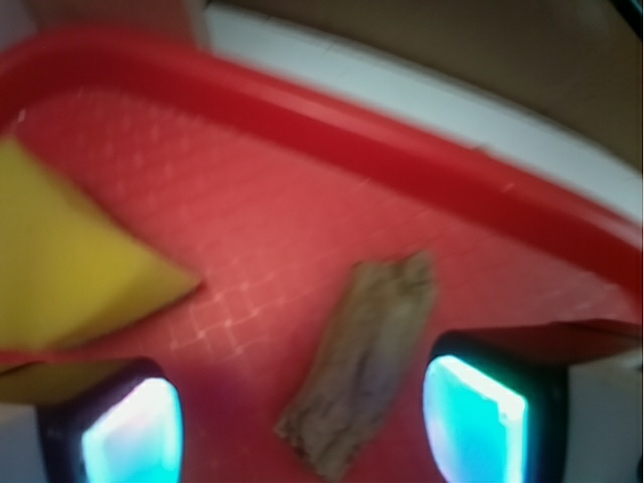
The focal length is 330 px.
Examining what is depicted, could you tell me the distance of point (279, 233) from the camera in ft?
0.34

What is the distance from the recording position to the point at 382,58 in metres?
0.13

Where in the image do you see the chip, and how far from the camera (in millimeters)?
(362, 367), 82 millimeters

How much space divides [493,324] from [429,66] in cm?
10.3

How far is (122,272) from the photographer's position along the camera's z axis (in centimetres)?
7.3

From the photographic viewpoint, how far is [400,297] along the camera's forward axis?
0.288ft

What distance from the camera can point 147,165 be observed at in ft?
0.36

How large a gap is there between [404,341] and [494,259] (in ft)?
0.16

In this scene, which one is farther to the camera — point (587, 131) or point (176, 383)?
point (587, 131)

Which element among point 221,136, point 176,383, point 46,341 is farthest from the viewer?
point 221,136

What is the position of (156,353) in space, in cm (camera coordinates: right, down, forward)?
(-4.3, 3.1, 9.3)

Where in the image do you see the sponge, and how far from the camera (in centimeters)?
(70,262), 7.2 centimeters

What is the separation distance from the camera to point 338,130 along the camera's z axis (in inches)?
3.99

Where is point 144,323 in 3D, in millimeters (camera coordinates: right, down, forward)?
(-47, 22, 95)

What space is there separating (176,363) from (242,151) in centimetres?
7.0

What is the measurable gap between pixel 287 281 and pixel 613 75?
13.8 centimetres

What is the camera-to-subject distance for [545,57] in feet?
0.36

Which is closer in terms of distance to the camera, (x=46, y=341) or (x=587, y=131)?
(x=46, y=341)

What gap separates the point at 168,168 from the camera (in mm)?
109
